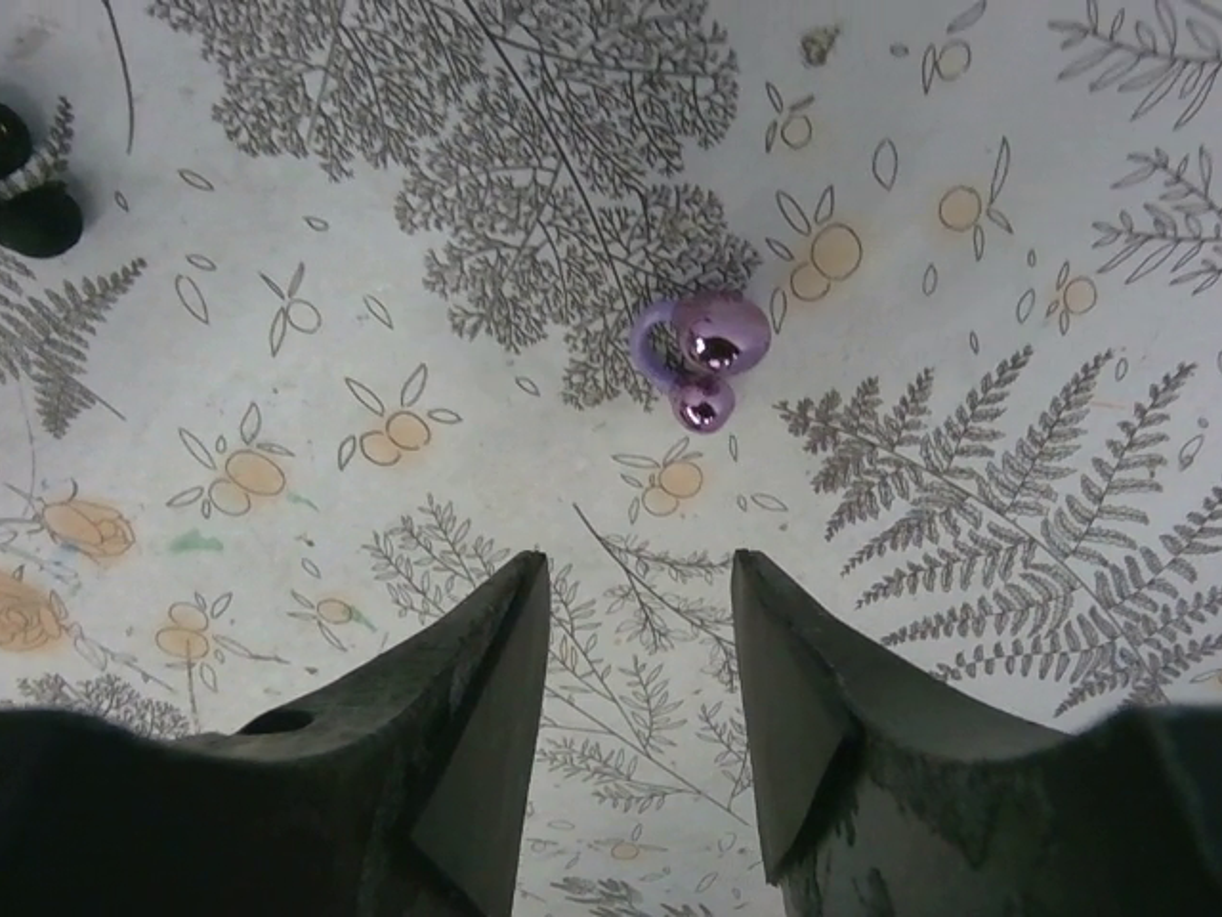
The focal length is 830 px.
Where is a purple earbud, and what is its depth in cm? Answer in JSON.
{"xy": [722, 325], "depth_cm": 15.7}
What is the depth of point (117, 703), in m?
0.222
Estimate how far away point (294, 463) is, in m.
0.181
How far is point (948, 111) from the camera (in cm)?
14.6
